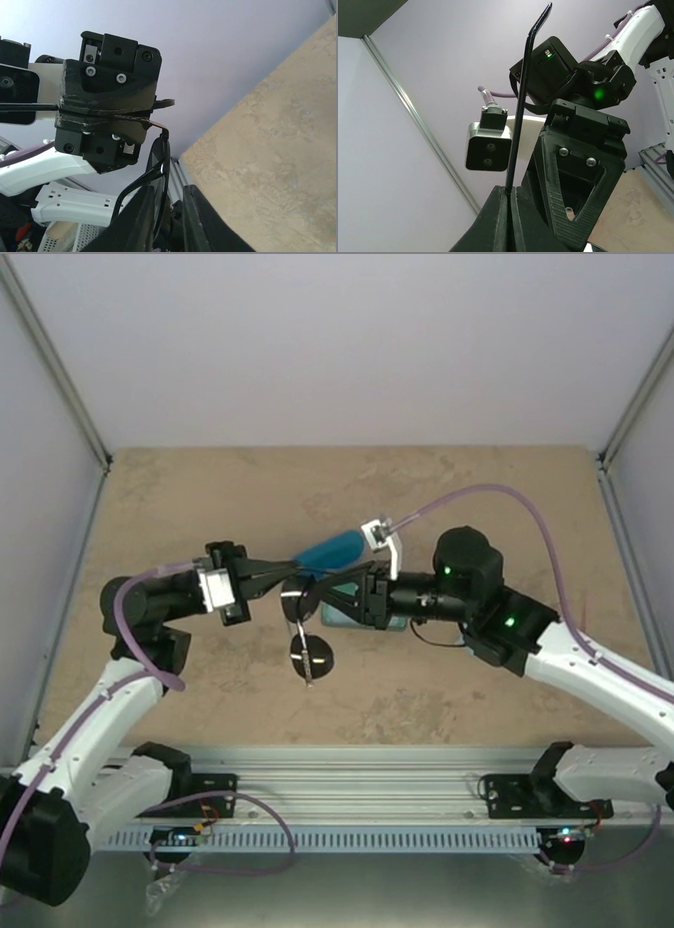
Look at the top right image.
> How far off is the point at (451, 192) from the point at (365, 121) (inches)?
approximately 17.4 in
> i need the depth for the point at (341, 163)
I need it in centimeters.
approximately 57.7 cm
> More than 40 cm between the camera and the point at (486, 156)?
nope
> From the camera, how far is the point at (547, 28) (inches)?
approximately 27.0 in
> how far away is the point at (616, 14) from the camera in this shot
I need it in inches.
approximately 25.0 in
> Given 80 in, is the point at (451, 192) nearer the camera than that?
yep
